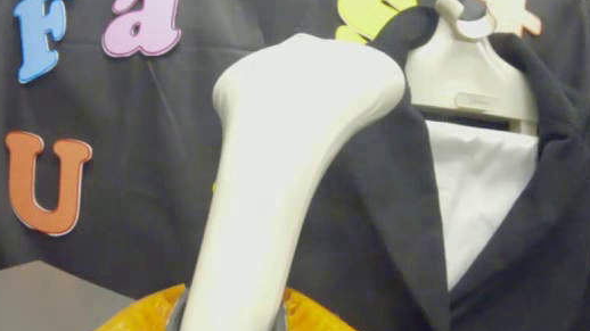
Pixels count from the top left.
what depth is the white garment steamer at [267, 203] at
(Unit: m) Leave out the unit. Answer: 0.13
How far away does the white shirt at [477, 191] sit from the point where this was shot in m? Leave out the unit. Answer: 0.29
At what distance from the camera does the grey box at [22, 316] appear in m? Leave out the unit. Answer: 0.43
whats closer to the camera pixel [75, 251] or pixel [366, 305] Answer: pixel [366, 305]
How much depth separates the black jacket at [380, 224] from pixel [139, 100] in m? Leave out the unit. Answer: 0.51
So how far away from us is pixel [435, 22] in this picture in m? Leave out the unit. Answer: 0.33
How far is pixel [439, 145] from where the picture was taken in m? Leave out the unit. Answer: 0.29
